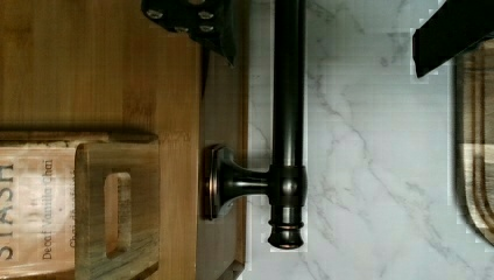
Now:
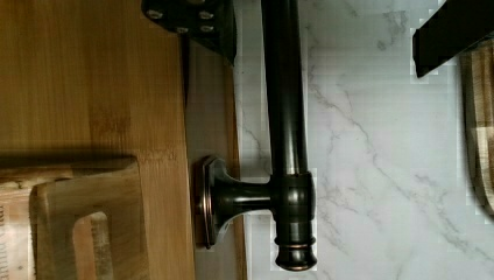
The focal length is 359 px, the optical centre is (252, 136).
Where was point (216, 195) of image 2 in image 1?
[222, 178]
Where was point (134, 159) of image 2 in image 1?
[156, 137]
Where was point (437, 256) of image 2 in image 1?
[420, 258]
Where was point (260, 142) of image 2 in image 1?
[267, 140]
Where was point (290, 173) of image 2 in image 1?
[287, 165]
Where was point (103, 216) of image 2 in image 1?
[127, 176]
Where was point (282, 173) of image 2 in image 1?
[280, 164]
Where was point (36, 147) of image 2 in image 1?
[78, 121]
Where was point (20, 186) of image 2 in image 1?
[67, 145]
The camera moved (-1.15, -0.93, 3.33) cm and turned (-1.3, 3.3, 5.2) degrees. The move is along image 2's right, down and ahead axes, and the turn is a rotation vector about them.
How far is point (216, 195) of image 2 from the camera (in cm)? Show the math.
Match in image 1: (222, 178)
Lens distortion: small
With the camera's turn undone = (222, 178) rotated by (1.3, -3.3, -5.2) degrees = (205, 173)
Parallax in y = 173 - 195 = -22 px
Pixels from centre = 173 - 136 = 37 px
Depth = (focal length * move down - pixels from centre * move ahead) / parallax = (359 * (-0.93) - 37 * 3.33) / (-22) = (-333.87 - 123.21) / (-22) = -457.08 / (-22) = 20.8 cm
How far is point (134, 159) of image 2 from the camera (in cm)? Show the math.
Match in image 1: (156, 137)
Lens distortion: small
With the camera's turn undone = (156, 137) rotated by (1.3, -3.3, -5.2) degrees = (134, 139)
Parallax in y = 139 - 159 = -20 px
Pixels from centre = 139 - 136 = 3 px
Depth = (focal length * move down - pixels from centre * move ahead) / parallax = (359 * (-0.93) - 3 * 3.33) / (-20) = (-333.87 - 9.99) / (-20) = -343.86 / (-20) = 17.2 cm
